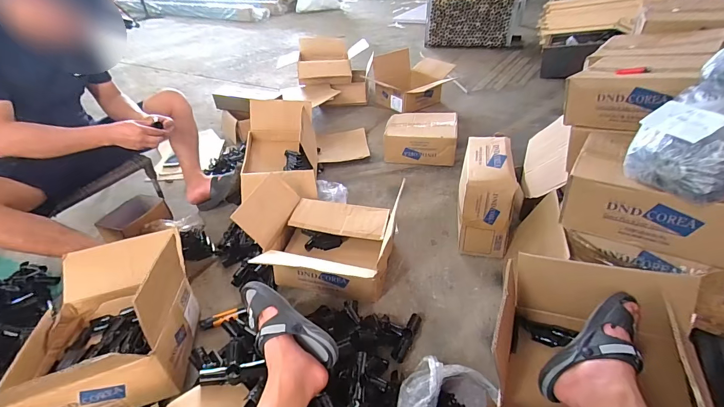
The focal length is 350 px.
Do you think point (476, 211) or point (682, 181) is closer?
point (682, 181)

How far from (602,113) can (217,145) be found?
5.786ft

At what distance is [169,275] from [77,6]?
0.978 m

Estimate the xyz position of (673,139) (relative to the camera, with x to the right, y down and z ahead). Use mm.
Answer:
(612, -126, 685)

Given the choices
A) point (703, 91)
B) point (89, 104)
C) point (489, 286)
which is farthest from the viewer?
point (89, 104)

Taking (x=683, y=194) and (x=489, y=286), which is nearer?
(x=683, y=194)

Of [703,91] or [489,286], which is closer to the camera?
[703,91]

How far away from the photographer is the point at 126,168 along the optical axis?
1.338 meters

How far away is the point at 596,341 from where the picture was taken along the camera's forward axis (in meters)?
0.629

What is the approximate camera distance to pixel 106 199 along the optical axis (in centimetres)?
153.9

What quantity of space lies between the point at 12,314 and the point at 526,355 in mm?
1370

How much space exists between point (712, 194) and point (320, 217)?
94.2 centimetres

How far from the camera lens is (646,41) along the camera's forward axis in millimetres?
1357

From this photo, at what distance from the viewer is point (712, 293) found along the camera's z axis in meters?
0.774

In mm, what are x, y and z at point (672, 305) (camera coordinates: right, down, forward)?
(566, 186, 635)

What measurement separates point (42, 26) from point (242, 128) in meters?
0.852

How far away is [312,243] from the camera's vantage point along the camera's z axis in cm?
109.9

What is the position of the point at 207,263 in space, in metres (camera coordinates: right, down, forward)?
(-0.525, 0.205, 1.184)

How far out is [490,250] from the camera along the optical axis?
113.7cm

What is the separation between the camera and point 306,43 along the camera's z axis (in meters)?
2.466

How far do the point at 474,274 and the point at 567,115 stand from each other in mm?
557

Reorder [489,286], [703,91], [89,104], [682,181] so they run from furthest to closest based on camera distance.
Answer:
[89,104], [489,286], [703,91], [682,181]

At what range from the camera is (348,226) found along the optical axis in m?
1.121
